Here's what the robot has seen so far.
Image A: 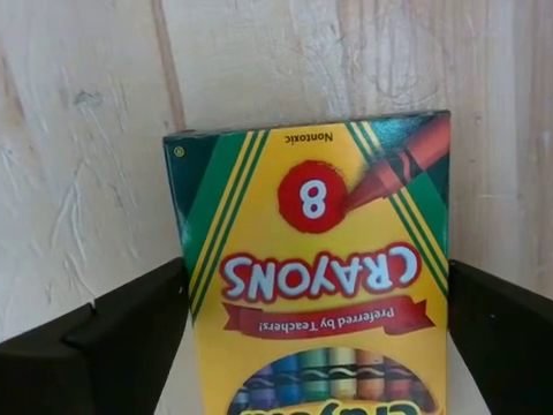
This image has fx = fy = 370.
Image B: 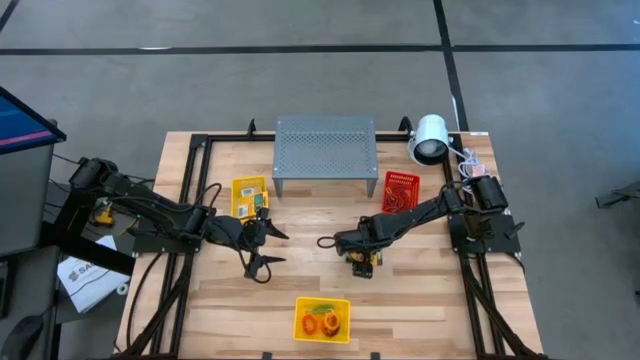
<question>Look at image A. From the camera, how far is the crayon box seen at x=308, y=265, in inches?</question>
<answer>Around 3.6 inches.</answer>
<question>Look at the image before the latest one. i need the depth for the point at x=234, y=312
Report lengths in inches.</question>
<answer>Around 3.7 inches.</answer>
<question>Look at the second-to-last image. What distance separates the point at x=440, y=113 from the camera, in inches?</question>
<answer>Around 3.4 inches.</answer>
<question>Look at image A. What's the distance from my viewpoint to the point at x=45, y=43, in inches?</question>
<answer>Around 3.6 inches.</answer>
